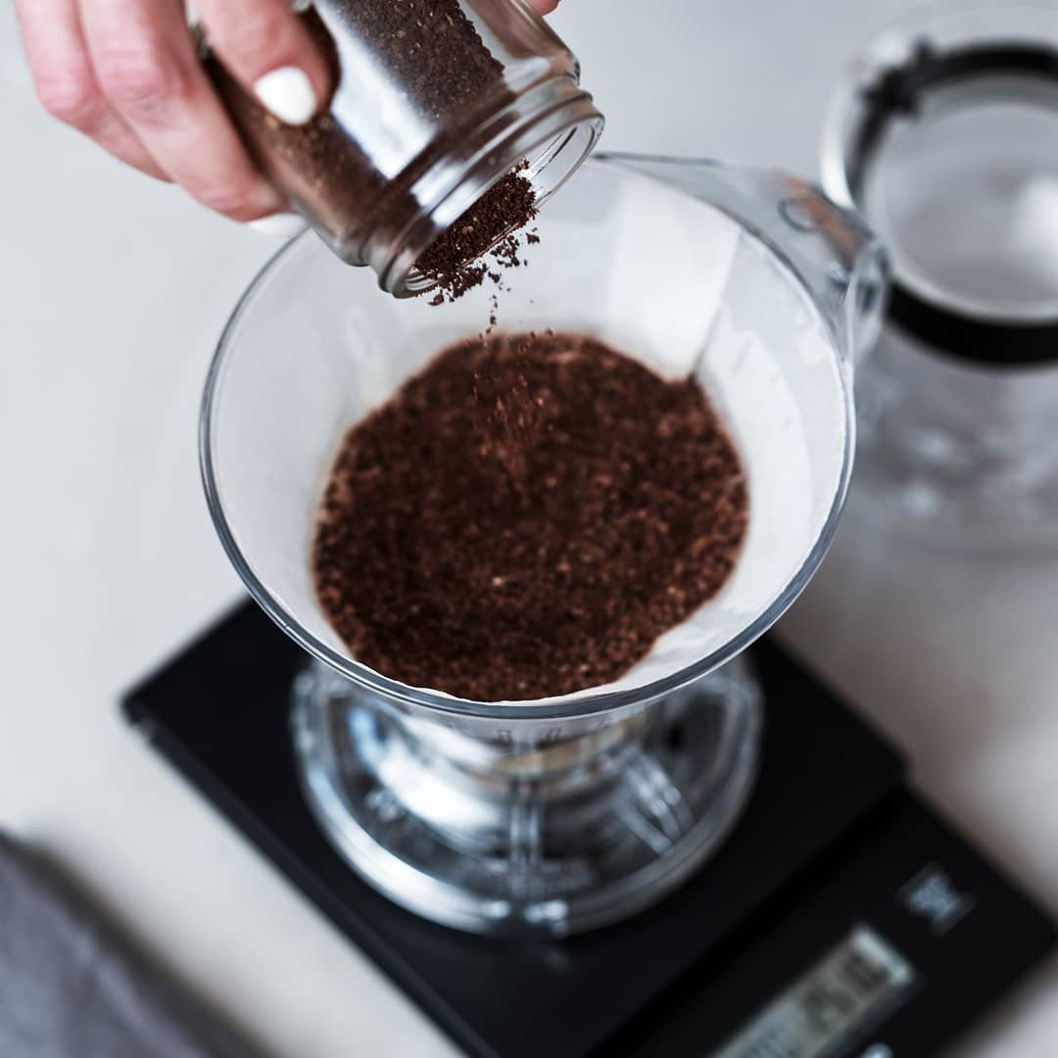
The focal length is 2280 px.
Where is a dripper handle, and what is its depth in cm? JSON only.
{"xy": [793, 237], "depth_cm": 49.1}
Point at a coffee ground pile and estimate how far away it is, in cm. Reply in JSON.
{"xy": [527, 519], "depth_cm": 49.6}
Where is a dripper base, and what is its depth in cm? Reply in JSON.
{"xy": [527, 803], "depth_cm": 52.7}
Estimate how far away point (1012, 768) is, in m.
0.563
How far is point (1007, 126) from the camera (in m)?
0.601
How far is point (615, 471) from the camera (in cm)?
50.4
